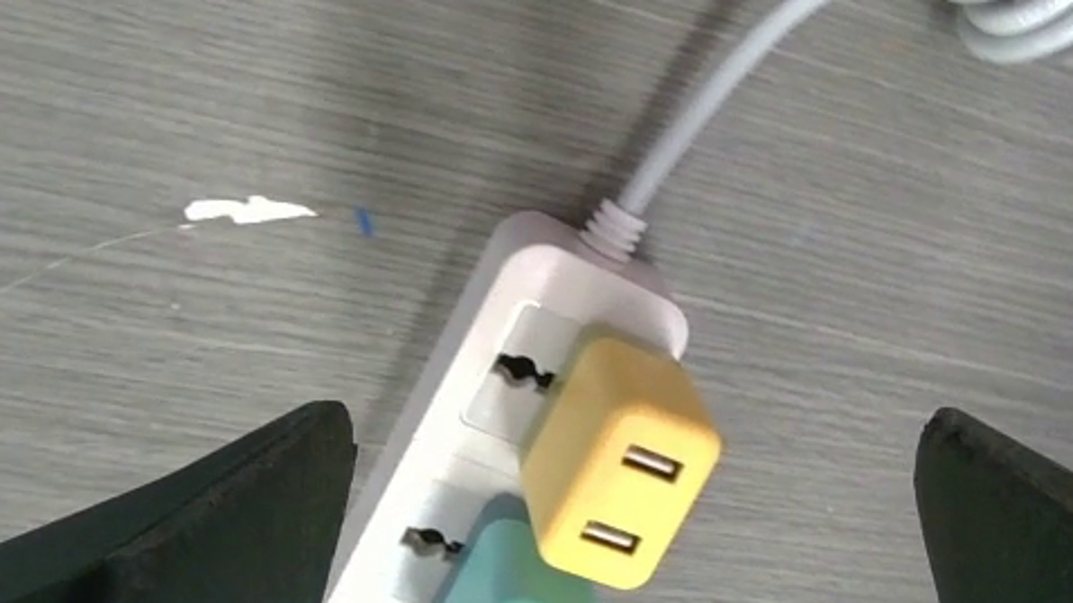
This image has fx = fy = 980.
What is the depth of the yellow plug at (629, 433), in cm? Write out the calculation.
Real size ~ 5.0 cm
Edge pixels: (556, 569), (671, 357)
Size in pixels = sqrt((671 - 556)**2 + (569 - 357)**2) = 241 px
Depth = focal length * real size / size in pixels = 980 * 5.0 / 241 = 20.3 cm
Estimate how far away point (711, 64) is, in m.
0.24
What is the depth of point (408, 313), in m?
0.25
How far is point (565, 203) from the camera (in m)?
0.25
